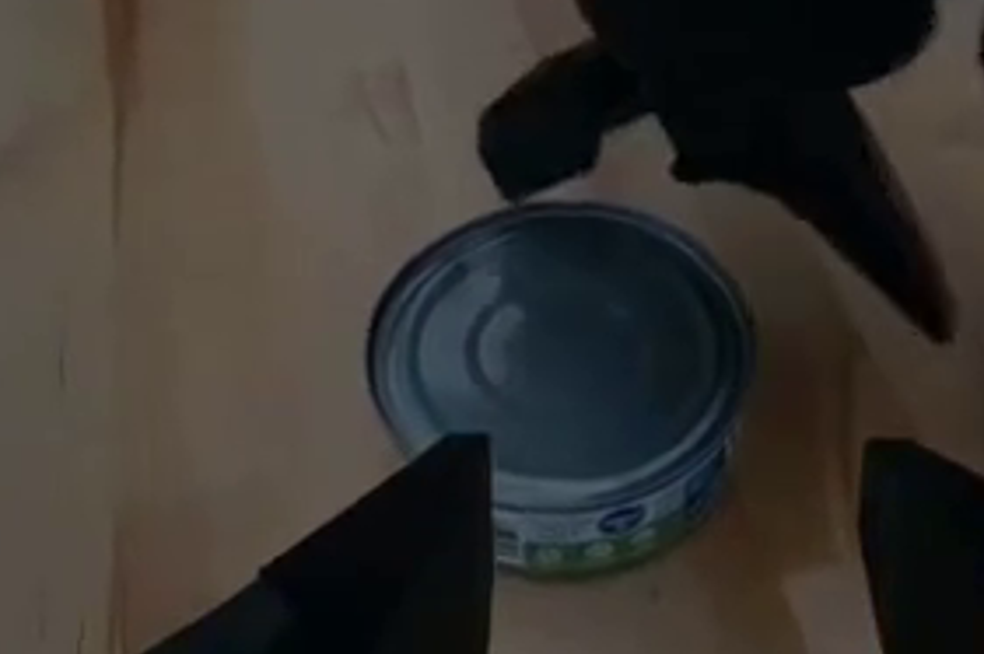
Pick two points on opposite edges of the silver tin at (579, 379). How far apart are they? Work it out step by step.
True size ≈ 8.7 cm
Endpoints: (455, 233), (697, 518)
Apparent size = √((697 - 455)² + (518 - 233)²) = 374 px
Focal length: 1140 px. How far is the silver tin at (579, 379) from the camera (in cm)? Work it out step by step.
Depth = focal length × true size / apparent size = 1140 × 8.7 / 374 = 26.5 cm
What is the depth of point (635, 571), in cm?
25.2
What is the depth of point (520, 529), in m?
0.233
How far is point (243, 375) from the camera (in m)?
0.291
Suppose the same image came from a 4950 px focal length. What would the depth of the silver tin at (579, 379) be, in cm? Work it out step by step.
Depth = focal length × true size / apparent size = 4950 × 8.7 / 374 = 115.1 cm
